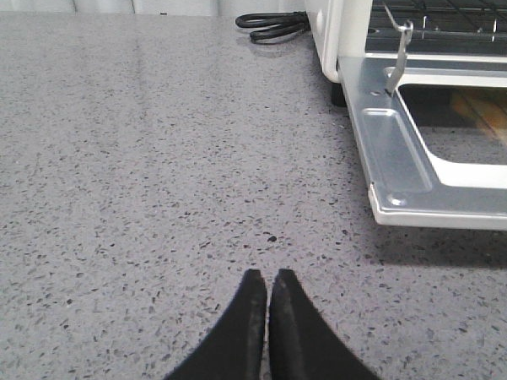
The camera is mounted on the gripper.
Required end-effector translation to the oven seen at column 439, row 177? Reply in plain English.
Should be 7.0 cm to the right, 1.4 cm up and 6.2 cm forward.

